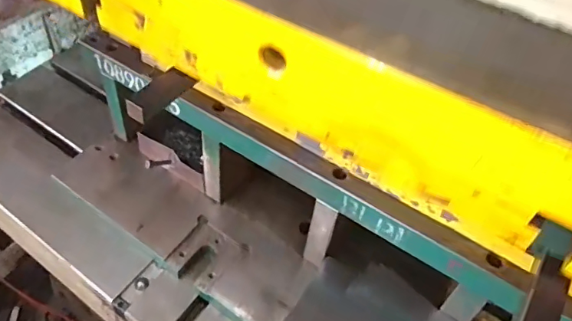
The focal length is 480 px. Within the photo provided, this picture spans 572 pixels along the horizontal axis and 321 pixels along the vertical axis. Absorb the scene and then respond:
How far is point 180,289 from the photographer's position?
0.789 metres

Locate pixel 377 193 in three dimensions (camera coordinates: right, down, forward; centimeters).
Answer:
(11.7, 4.2, 65.0)

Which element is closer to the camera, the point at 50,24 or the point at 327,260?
the point at 327,260

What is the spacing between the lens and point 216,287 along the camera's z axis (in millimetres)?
769

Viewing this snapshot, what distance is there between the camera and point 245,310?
75.4 centimetres

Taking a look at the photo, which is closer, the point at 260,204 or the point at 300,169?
the point at 300,169

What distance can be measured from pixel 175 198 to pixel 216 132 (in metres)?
0.187

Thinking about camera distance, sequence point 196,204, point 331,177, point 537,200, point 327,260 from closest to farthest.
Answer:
1. point 537,200
2. point 331,177
3. point 327,260
4. point 196,204

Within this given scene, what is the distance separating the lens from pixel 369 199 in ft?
2.119

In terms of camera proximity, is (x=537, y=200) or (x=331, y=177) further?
(x=331, y=177)

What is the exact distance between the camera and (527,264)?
566mm

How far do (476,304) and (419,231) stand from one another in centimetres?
11.3

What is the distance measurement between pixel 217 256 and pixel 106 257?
192mm

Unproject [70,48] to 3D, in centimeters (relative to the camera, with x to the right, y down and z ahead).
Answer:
(-56.3, -29.0, 119.1)

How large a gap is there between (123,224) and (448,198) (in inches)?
25.38

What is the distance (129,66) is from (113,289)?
371 millimetres

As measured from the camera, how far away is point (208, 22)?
36.2cm

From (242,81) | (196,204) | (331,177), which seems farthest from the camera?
(196,204)

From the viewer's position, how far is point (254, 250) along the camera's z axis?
32.31 inches

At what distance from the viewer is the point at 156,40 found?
0.409 metres

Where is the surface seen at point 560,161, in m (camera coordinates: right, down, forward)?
(0.146, 0.000, 0.274)

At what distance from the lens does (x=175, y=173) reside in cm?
88.0

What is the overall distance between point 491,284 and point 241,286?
14.29 inches
